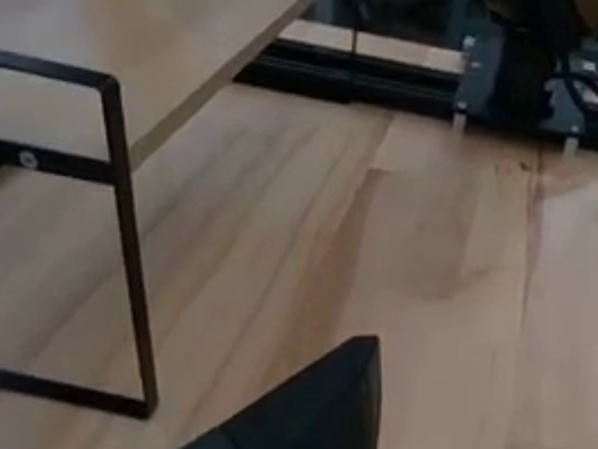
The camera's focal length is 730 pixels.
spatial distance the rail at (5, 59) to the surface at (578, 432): 32.2 cm
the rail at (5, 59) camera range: 30.6 cm
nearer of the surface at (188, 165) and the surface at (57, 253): the surface at (57, 253)
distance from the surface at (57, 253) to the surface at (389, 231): 21.6 cm
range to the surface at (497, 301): 47.2 cm
